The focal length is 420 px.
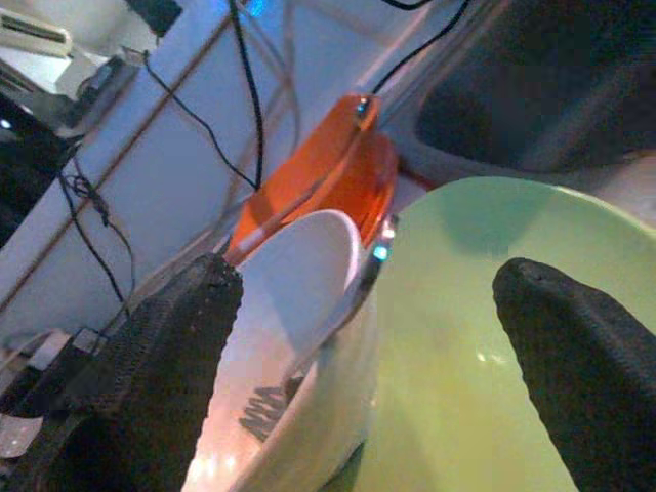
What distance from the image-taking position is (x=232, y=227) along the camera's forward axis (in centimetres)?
53.8

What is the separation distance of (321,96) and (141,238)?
0.29m

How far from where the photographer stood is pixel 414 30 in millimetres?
499

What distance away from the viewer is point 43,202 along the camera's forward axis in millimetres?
498

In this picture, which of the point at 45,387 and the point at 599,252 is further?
the point at 45,387

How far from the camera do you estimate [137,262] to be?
0.55 m

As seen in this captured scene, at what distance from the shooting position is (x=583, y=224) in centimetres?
15.6

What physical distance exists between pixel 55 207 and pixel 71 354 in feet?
0.59

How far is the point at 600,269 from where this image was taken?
0.14 meters

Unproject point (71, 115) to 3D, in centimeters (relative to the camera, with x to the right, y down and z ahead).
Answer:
(-27.7, -13.9, 44.1)

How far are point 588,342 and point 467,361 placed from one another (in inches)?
3.83

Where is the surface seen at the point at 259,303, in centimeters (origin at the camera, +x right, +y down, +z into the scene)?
(-4.2, 3.5, 24.7)

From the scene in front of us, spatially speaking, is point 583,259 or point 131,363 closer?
point 131,363

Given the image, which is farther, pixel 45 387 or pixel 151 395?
pixel 45 387

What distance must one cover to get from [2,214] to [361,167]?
51.2cm

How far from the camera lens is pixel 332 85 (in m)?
0.51

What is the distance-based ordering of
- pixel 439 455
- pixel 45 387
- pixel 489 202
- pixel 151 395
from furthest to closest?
pixel 45 387 → pixel 489 202 → pixel 439 455 → pixel 151 395

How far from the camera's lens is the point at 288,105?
507 mm

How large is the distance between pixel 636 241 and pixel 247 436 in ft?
0.64

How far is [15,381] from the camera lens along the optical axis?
1.648ft

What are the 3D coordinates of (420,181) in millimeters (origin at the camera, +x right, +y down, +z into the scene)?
(66, -47, 308)

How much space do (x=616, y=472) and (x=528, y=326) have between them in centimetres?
2.9

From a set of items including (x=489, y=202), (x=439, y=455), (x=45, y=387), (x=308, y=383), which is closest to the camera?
(x=308, y=383)
